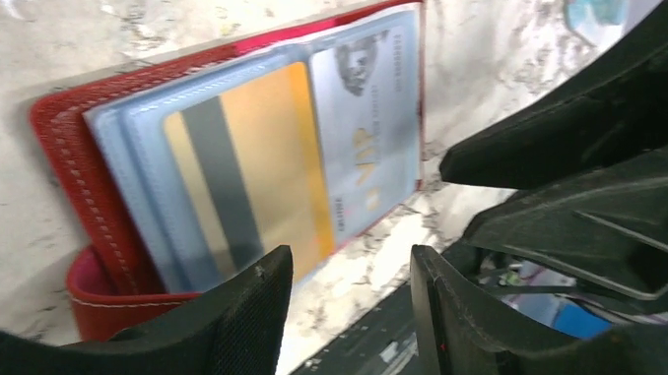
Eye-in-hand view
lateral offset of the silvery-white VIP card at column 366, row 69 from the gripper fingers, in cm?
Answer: right: 0.6 cm
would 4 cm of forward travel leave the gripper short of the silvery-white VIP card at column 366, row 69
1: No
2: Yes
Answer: 2
